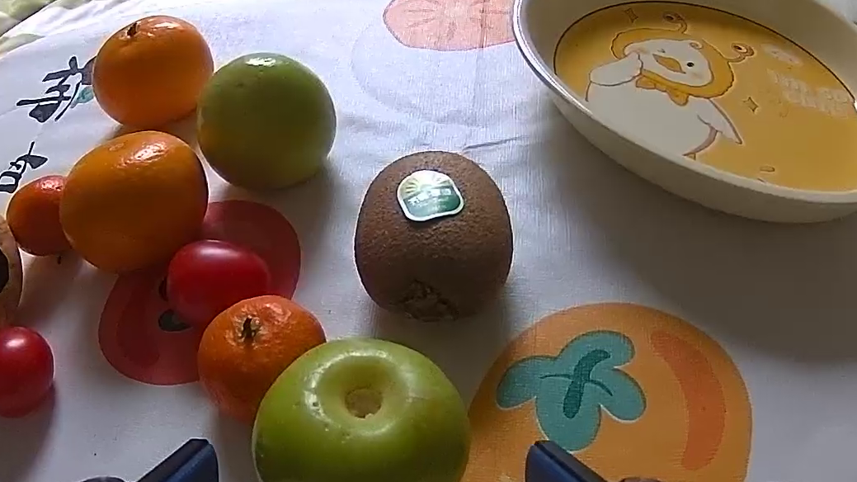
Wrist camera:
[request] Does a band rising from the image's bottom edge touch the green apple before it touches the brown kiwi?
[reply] Yes.
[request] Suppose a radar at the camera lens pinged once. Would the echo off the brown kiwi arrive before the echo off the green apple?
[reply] No.
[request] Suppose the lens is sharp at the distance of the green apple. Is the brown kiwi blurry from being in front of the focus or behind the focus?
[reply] Behind the focus.
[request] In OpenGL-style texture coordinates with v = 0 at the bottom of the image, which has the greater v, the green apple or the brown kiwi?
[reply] The brown kiwi.
